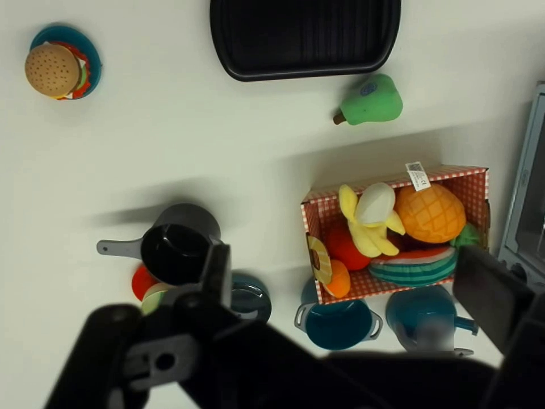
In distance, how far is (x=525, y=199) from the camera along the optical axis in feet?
2.216

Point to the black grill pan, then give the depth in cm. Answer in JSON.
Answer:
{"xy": [301, 37], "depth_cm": 58.6}

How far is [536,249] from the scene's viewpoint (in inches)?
26.01

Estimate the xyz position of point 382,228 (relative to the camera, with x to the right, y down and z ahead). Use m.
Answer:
(0.153, 0.033, 0.585)

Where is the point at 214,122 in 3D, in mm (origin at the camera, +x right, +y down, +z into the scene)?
(-89, -126, 638)

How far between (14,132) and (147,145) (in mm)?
197

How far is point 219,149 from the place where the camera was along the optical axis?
65.5 centimetres

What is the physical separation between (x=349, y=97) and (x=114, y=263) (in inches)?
18.83

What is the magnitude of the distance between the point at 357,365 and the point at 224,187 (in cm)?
59.8

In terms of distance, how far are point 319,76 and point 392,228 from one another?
0.247 m

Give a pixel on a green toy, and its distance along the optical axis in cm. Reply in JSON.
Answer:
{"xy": [375, 100], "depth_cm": 58.7}

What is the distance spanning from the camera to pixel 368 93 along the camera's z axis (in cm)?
58.9

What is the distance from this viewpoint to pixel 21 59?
58.2cm

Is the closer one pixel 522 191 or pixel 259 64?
pixel 259 64

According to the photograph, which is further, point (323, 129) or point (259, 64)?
point (323, 129)

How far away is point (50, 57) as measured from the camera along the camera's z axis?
1.729 ft

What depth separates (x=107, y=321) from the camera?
0.341 ft

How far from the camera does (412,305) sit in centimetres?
72.8

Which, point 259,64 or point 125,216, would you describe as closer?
point 259,64
